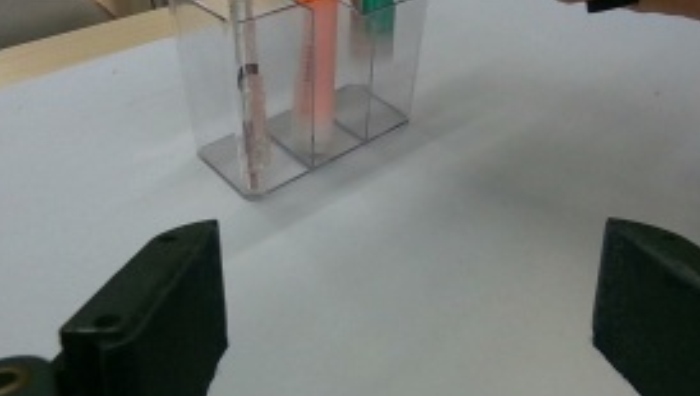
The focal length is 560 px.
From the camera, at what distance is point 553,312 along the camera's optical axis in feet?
0.824

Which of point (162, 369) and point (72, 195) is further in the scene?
point (72, 195)

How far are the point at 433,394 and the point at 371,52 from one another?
17.6 cm

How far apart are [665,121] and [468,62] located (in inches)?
5.75

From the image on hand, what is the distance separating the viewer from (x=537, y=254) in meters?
0.279

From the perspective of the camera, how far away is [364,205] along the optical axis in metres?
0.301

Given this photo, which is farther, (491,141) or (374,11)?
(491,141)

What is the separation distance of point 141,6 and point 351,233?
1676 mm

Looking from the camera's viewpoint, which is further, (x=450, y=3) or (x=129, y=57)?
(x=450, y=3)

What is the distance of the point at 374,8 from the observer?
284 millimetres

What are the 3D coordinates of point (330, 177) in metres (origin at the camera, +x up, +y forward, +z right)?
(0.011, 0.318, -0.011)

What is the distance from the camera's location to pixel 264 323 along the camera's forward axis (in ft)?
0.792

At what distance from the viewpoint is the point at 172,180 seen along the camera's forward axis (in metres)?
0.311

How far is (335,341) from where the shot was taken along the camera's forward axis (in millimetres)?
236

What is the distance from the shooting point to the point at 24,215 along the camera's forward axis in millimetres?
284

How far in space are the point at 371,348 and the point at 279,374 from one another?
1.57 inches

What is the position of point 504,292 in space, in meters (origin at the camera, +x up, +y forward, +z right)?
(-0.045, 0.260, 0.073)

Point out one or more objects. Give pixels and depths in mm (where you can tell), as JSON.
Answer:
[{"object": "orange marker", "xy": [315, 11], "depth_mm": 257}, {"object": "clear pen", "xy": [241, 34]}]
